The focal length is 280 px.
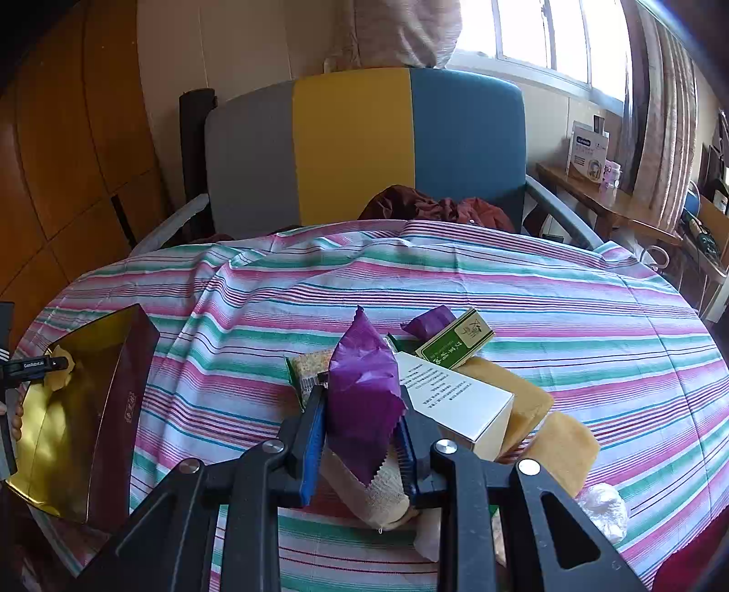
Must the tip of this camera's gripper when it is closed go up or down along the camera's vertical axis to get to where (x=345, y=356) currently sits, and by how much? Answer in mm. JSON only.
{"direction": "up", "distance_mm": 21}

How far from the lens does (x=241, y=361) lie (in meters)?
0.268

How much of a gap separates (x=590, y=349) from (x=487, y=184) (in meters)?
0.685

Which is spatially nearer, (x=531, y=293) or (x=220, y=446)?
(x=220, y=446)

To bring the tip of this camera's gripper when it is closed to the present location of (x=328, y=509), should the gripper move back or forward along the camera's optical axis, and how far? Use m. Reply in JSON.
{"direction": "forward", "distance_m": 0.036}

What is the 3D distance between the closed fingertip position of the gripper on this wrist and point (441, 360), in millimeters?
101

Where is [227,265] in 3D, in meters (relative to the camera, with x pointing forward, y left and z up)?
(0.379, 0.194, 0.077)

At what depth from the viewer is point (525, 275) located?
34.1 centimetres

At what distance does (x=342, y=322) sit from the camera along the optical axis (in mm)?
301

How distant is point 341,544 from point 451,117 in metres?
0.958

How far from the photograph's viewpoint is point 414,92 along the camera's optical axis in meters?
0.629

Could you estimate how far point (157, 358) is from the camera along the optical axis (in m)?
0.275

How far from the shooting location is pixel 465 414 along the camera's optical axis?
133 mm

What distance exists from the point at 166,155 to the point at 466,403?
1624 millimetres

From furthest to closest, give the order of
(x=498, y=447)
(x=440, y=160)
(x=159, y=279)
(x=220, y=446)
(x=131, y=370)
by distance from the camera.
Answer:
1. (x=440, y=160)
2. (x=159, y=279)
3. (x=131, y=370)
4. (x=220, y=446)
5. (x=498, y=447)

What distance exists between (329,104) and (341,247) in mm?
648

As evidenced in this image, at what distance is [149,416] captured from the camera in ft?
0.708

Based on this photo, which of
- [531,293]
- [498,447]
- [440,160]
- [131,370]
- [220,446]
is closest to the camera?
[498,447]

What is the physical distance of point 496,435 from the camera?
0.133 meters

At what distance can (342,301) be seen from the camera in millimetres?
326

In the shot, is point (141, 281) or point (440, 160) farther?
point (440, 160)

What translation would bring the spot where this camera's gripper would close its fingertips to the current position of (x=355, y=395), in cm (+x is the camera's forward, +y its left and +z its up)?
(-3.2, 0.2, 0.9)

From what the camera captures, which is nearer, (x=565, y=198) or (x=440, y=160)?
(x=440, y=160)

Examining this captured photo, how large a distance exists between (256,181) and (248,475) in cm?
98.4

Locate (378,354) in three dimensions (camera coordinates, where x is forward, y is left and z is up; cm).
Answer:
(11.5, -0.9, -1.5)

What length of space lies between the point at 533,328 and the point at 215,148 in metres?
1.090

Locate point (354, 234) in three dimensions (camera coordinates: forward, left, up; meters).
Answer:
(0.415, 0.005, 0.127)
